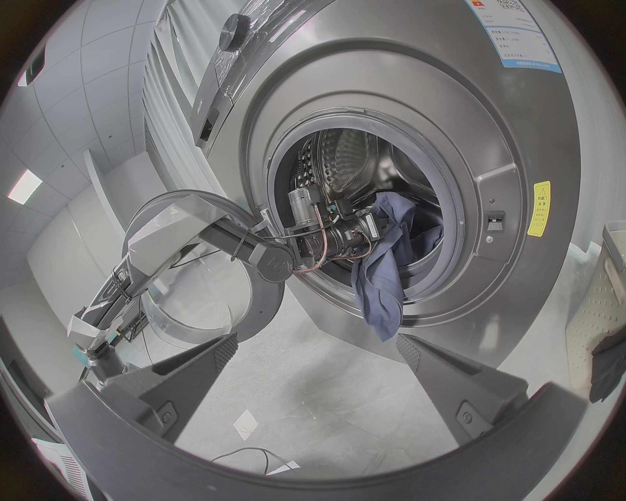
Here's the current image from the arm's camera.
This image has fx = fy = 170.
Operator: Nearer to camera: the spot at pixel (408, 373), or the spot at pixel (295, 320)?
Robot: The spot at pixel (408, 373)
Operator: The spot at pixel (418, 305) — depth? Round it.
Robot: ~25 cm
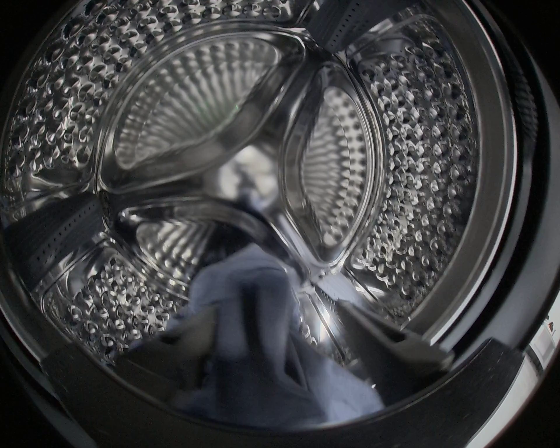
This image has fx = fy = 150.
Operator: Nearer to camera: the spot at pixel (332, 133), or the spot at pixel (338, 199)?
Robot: The spot at pixel (332, 133)
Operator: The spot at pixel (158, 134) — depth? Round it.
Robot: ~15 cm
